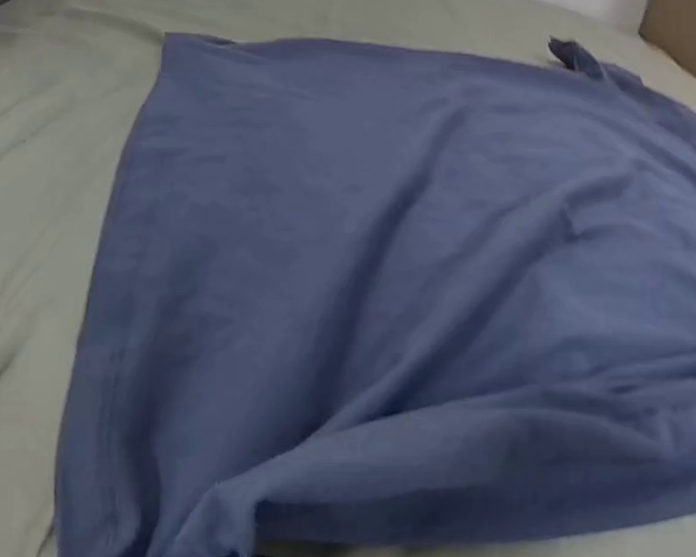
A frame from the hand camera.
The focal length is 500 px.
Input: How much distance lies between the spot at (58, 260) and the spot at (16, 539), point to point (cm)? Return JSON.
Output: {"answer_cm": 13.5}
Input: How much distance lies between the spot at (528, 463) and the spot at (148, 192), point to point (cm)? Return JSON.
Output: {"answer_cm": 22.5}
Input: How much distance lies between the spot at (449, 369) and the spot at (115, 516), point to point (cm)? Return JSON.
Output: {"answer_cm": 13.7}
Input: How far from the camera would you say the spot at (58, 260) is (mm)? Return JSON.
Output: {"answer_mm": 209}
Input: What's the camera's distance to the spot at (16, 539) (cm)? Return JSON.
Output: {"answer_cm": 11.8}
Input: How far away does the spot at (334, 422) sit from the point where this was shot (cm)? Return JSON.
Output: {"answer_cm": 16.9}
